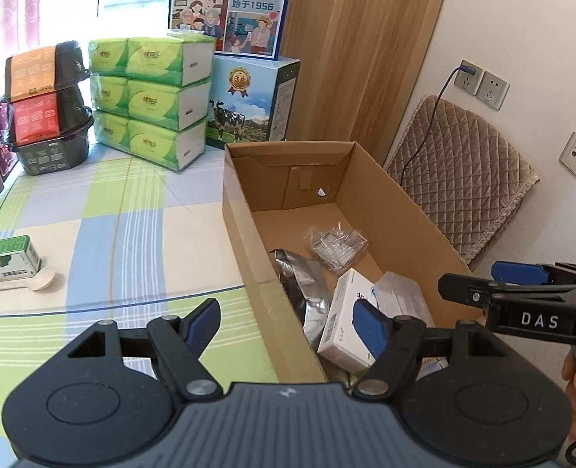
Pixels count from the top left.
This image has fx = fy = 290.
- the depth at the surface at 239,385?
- 0.061 m
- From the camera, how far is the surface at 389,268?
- 0.418 m
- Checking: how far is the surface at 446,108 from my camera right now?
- 0.680 m
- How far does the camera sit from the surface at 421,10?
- 0.600 m
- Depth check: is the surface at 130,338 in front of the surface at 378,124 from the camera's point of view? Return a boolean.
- True
